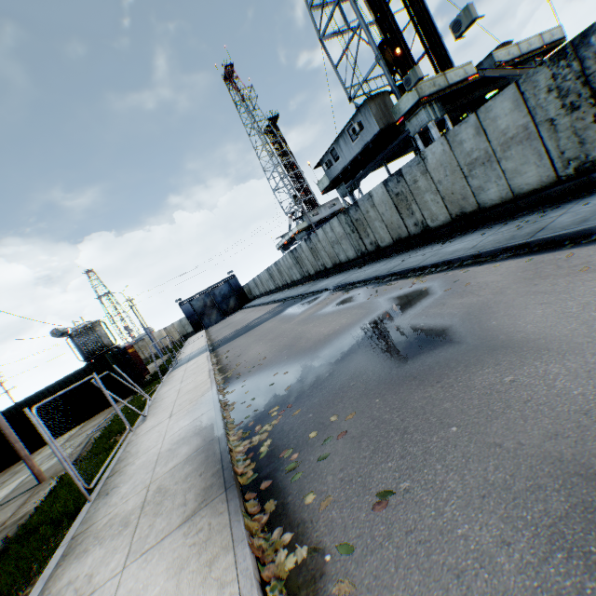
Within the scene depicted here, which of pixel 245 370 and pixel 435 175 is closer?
pixel 245 370

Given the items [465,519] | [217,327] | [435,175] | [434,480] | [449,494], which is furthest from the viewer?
[217,327]

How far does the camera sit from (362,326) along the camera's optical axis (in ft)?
25.9

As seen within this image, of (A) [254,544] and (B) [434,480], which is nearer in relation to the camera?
(B) [434,480]

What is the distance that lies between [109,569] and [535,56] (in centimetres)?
2914

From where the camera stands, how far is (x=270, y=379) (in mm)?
7797

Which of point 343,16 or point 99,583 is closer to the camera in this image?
point 99,583

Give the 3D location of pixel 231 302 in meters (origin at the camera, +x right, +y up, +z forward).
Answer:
(-12.17, -0.77, 54.47)

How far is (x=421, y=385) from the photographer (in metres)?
4.11

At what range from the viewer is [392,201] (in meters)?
13.8

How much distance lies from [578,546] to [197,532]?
136 inches

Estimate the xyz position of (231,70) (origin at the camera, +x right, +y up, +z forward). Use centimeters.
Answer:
(-1098, 3756, 4916)

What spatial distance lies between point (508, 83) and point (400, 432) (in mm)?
25794

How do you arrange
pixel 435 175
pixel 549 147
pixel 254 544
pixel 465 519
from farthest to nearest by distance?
pixel 435 175 > pixel 549 147 > pixel 254 544 > pixel 465 519

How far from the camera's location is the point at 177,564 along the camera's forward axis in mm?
3080

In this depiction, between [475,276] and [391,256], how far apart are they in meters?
8.42

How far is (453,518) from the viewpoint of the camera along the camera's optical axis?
230 cm

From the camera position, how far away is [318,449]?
3.98 metres

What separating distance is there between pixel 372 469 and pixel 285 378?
4.23m

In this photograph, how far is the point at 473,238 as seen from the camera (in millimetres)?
9594

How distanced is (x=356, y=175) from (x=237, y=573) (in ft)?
82.9

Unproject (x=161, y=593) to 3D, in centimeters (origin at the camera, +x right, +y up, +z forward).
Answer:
(-130, -282, 284)
